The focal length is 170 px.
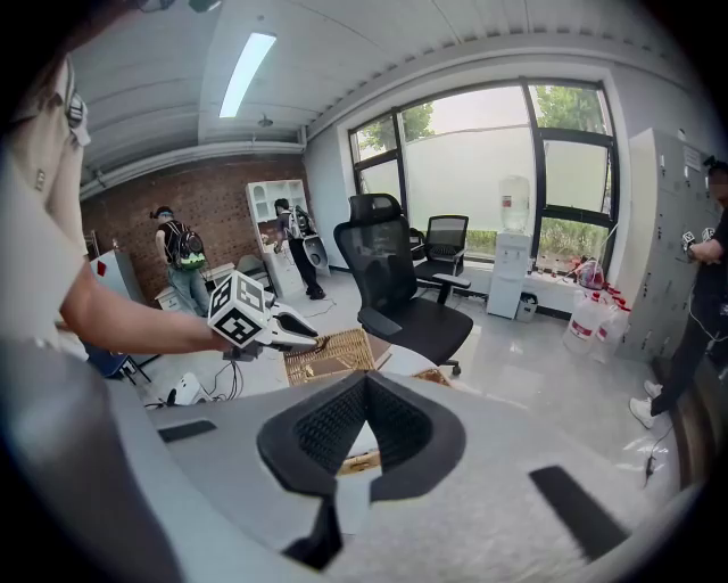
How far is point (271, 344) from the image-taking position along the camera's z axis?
0.260 metres

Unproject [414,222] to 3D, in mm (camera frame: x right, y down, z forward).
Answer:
(712, -952, 2497)

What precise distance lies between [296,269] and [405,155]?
2505 mm

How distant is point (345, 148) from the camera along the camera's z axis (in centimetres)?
249.2

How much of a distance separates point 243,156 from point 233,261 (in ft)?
6.231

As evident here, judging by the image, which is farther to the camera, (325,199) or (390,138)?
(325,199)

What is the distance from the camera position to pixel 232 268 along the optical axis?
2189 millimetres

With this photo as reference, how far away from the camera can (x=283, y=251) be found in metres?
2.595

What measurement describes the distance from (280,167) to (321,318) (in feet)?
9.860

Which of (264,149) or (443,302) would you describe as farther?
(264,149)

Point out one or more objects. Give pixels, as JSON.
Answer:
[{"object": "lid", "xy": [336, 359]}]

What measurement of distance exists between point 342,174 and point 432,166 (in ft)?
4.808

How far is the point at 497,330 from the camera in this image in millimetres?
1395

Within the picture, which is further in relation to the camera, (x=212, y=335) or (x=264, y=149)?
(x=264, y=149)

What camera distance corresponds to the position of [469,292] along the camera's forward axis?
1943mm

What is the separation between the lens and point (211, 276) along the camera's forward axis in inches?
77.14

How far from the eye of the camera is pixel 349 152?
257.3cm

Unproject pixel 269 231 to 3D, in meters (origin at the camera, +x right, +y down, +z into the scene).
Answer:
(-1.815, -0.972, 2.819)
